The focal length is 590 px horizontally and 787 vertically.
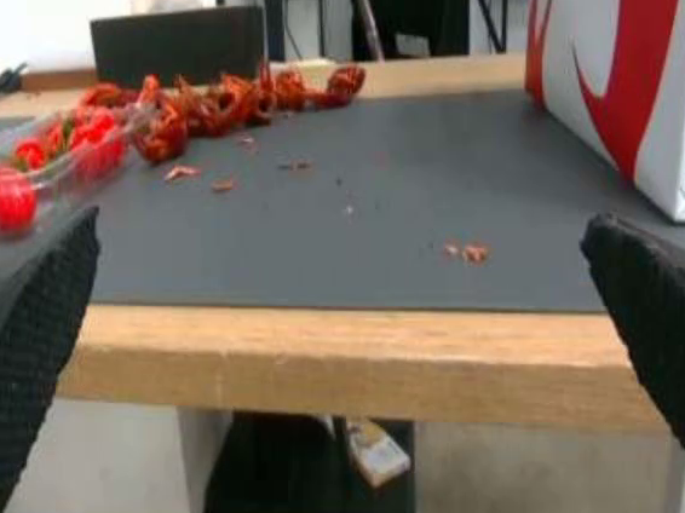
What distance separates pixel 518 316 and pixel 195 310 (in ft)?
0.468

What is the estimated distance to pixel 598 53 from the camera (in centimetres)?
38.2

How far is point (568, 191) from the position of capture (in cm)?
36.3

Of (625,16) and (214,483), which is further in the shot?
(214,483)

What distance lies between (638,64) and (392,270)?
169 mm

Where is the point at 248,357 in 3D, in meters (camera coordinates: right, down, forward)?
(-0.039, 0.031, 0.242)

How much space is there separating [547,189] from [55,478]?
1.153 m

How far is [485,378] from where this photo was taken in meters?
0.232

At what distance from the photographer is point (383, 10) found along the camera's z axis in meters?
2.794

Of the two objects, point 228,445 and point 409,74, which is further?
point 228,445

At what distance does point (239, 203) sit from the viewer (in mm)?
385

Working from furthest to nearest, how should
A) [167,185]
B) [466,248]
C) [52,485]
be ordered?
[52,485]
[167,185]
[466,248]

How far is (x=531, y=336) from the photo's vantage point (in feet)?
0.788

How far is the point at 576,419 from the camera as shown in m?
0.232

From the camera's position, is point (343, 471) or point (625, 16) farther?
point (343, 471)

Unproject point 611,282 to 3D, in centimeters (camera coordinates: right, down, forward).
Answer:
(5.2, 0.4, 11.9)

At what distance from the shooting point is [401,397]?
239mm

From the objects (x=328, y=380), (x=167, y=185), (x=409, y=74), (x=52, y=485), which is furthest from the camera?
(x=52, y=485)

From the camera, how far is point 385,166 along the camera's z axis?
429mm

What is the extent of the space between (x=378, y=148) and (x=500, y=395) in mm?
263

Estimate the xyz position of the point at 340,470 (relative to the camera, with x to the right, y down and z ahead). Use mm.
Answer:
(-7, 342, 1294)

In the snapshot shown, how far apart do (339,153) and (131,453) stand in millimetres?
871

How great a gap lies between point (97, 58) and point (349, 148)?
1.607 feet
